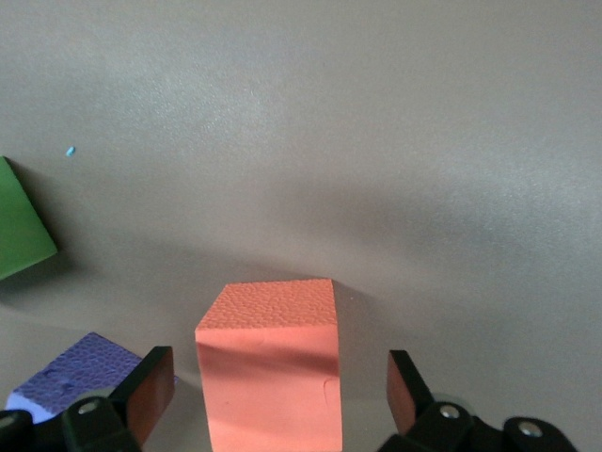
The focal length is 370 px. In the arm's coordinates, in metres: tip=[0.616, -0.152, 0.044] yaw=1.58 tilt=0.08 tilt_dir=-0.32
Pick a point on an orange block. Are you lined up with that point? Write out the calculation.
Orange block: pixel (268, 373)
Spot straight below the gripper: (281, 368)
Gap right in the image: about -0.004 m
Gap up in the image: about 0.007 m
Image right, in the arm's axes = (cos(yaw), sin(yaw)) = (cos(1.58), sin(1.58)) = (-0.009, 1.000)
Image up, in the arm's axes = (-sin(yaw), cos(yaw)) = (-1.000, -0.009)
Move = gap right * image right + gap up * image up = -0.004 * (-0.009, 1.000) + 0.007 * (-1.000, -0.009) = (-0.007, -0.004) m
New position = tip + move = (0.616, -0.152) + (-0.007, -0.004) = (0.609, -0.156) m
Length of the move = sqrt((-0.007)^2 + (-0.004)^2) = 0.008 m
Lined up (within 0.02 m)? 0.008 < 0.02, so yes
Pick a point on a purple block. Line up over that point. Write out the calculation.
Purple block: pixel (71, 373)
Spot straight below the gripper: (281, 368)
Gap right in the image: about -0.108 m
Gap up in the image: about -0.010 m
Image right, in the arm's axes = (cos(yaw), sin(yaw)) = (cos(1.58), sin(1.58)) = (-0.009, 1.000)
Image up, in the arm's axes = (-sin(yaw), cos(yaw)) = (-1.000, -0.009)
Move = gap right * image right + gap up * image up = -0.108 * (-0.009, 1.000) + (-0.010) * (-1.000, -0.009) = (0.011, -0.108) m
New position = tip + move = (0.616, -0.152) + (0.011, -0.108) = (0.627, -0.260) m
Length of the move = sqrt(0.011^2 + (-0.108)^2) = 0.109 m
Lined up before the move (within 0.02 m)? 0.109 >= 0.02, so no
